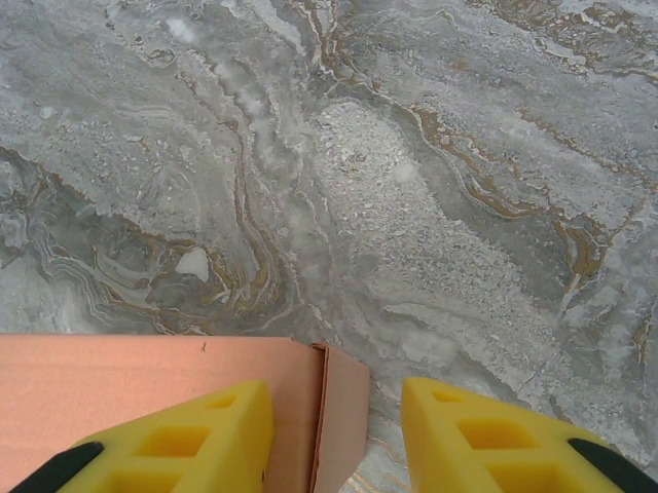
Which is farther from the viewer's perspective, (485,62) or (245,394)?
(485,62)

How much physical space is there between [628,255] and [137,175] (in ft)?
0.899

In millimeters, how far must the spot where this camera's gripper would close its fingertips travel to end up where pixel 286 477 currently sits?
21

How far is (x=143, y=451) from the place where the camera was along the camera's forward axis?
0.065m

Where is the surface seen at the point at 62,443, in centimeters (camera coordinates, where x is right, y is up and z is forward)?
(-6.8, -5.0, 10.1)

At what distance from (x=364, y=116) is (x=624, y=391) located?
184 mm

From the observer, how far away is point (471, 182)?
0.683 ft

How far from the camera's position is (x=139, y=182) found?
0.252 metres

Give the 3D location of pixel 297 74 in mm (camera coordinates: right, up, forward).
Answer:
(-21, 109, 253)

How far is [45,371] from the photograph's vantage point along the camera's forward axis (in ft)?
0.355

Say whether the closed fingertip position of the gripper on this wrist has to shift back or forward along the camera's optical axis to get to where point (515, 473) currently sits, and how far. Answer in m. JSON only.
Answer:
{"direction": "back", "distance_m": 0.034}

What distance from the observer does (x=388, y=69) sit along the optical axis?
240mm

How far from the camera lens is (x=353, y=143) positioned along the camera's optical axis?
229 mm

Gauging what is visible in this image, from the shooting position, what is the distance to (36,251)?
0.828 feet

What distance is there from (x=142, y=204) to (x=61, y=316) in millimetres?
80

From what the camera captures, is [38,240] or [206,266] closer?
[206,266]

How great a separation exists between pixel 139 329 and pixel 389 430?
0.143 m

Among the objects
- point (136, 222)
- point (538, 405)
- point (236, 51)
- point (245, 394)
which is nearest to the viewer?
point (245, 394)

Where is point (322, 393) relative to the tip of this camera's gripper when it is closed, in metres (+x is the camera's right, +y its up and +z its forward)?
(-0.003, -0.003, 0.011)

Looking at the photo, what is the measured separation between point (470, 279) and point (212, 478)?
0.162 metres

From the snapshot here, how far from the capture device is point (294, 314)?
0.206 meters

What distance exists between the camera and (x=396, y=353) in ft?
0.623

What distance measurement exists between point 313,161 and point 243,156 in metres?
0.044

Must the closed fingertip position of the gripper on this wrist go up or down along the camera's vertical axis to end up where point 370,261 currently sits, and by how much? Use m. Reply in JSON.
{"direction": "up", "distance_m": 0.028}

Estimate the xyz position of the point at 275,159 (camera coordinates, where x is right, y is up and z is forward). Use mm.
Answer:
(-33, 51, 237)

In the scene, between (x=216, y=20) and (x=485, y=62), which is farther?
(x=216, y=20)

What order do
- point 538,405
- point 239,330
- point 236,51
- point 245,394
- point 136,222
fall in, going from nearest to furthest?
point 245,394
point 538,405
point 239,330
point 136,222
point 236,51
